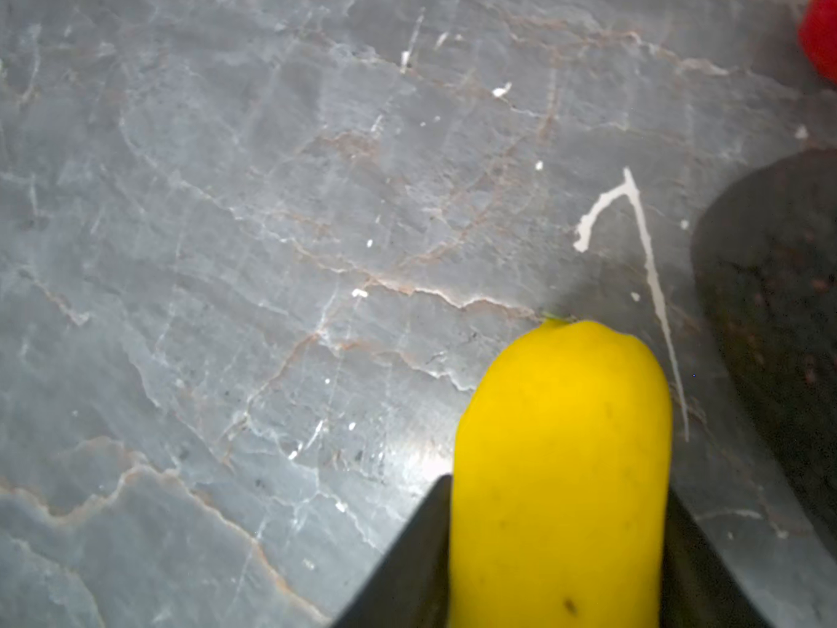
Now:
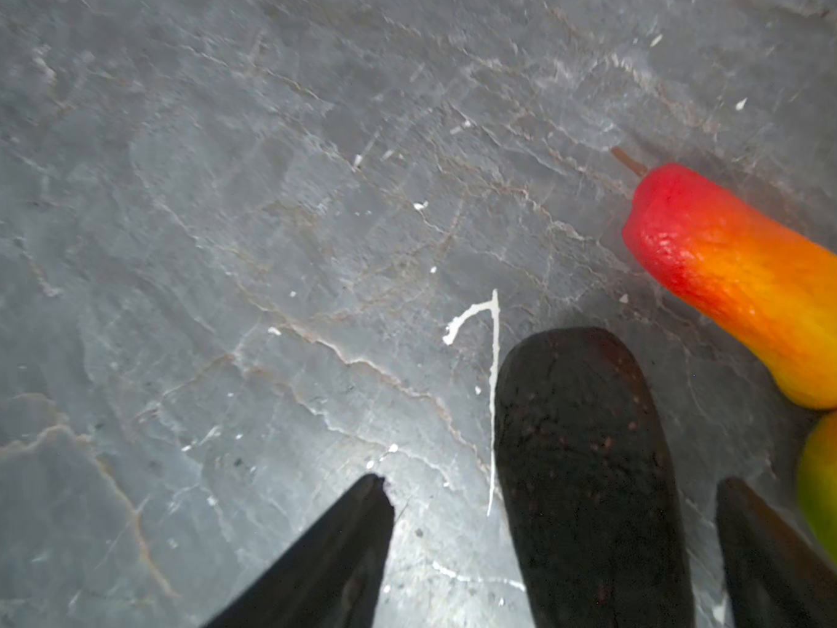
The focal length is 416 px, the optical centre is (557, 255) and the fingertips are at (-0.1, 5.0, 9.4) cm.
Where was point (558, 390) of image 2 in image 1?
out of view
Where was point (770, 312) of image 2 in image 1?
out of view
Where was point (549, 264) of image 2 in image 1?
[689, 116]
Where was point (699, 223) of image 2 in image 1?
out of view
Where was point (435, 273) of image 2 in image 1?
[542, 169]
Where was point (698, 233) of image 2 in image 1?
out of view
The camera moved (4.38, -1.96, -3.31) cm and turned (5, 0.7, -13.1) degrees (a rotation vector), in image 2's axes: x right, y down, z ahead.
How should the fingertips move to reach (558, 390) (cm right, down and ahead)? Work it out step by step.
Match in image 1: out of view, so can't triangulate
Estimated depth ≈ 10.4 cm
Right of the camera ≈ 0.0 cm
Down from the camera ≈ 3.2 cm
From the fingertips = (right, down, depth) - fingertips = (0.0, 3.2, 10.4) - (-0.1, 5.0, 9.4) = (0.1, -1.8, 1.0) cm
Is that point where the fingertips would close? no
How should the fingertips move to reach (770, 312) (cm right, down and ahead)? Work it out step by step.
Match in image 1: out of view, so can't triangulate
Estimated depth ≈ 10.9 cm
Right of the camera = (x - centre x) × depth / focal length = (770 - 557) × 10.9 / 416 = 5.6 cm
Down from the camera = (y - centre y) × depth / focal length = (312 - 255) × 10.9 / 416 = 1.5 cm
From the fingertips = (right, down, depth) - fingertips = (5.6, 1.5, 10.9) - (-0.1, 5.0, 9.4) = (5.7, -3.5, 1.5) cm
Is that point where the fingertips would close? no
